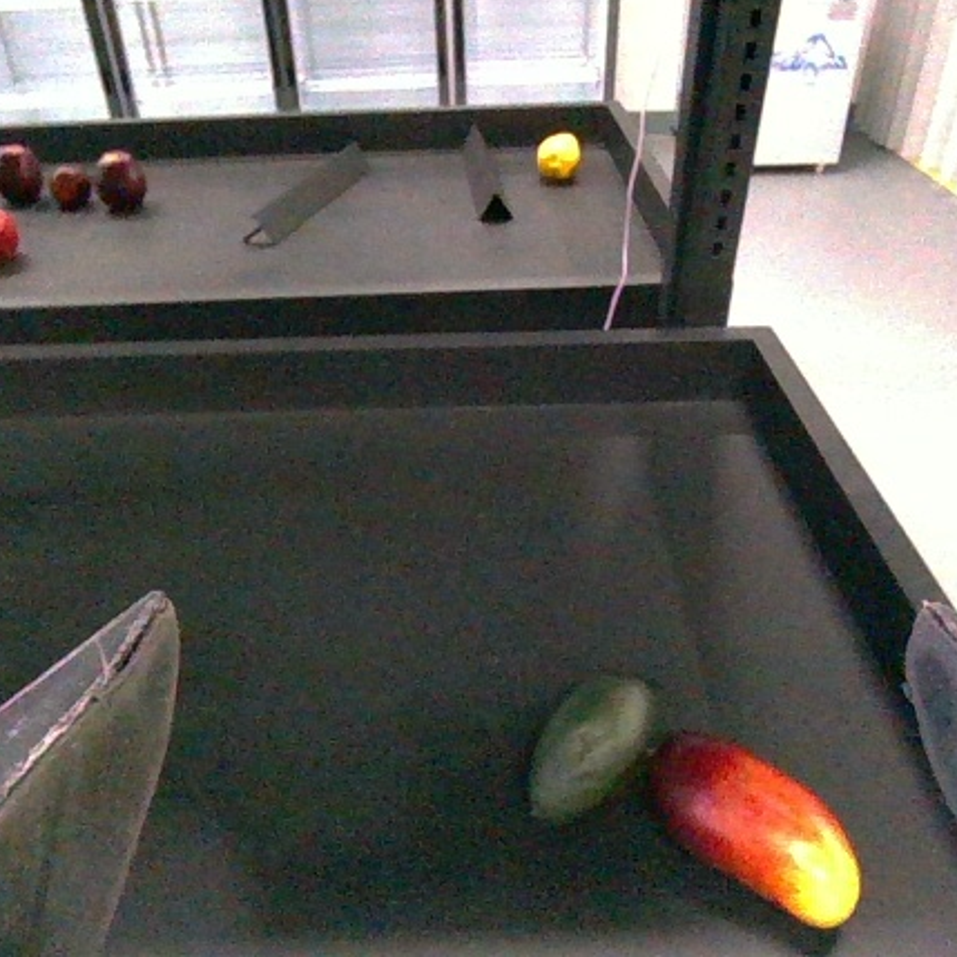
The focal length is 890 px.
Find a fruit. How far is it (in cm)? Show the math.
Location: (743, 817)
Edge pixels: (729, 874), (788, 776)
Size in pixels = √((788 − 729)² + (874 − 776)²) = 114 px
True size ≈ 6.0 cm
Distance from the camera = focal length × true size ÷ size in pixels = 890 × 6.0 ÷ 114 = 46.8 cm
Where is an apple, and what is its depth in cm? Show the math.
Location: (14, 163)
Edge pixels: (16, 143), (16, 206)
Size in pixels = 206 − 143 = 63 px
True size ≈ 9.7 cm
Distance from the camera = focal length × true size ÷ size in pixels = 890 × 9.7 ÷ 63 = 137.0 cm
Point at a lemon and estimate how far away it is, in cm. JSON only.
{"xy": [561, 152], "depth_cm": 141.4}
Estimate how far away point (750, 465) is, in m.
0.81
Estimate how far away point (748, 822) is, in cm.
46.2
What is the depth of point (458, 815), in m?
0.52
